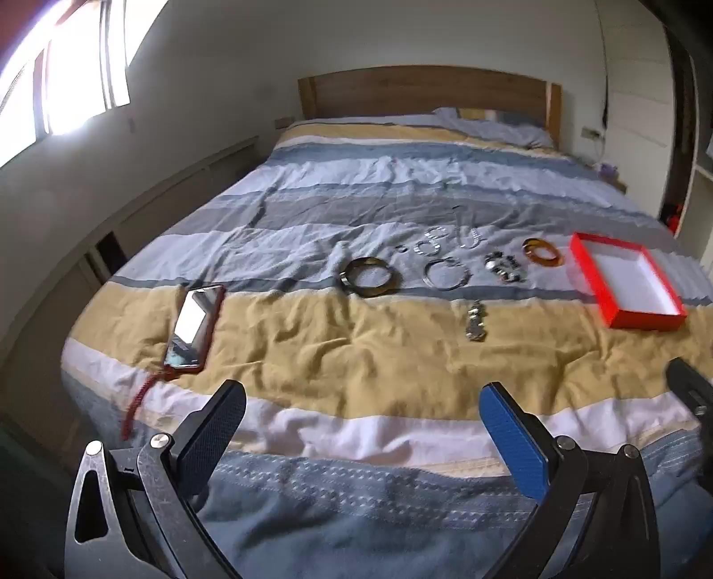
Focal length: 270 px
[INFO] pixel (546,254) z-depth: 410 mm
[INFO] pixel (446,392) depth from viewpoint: 241 mm
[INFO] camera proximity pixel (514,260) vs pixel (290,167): pixel (514,260)
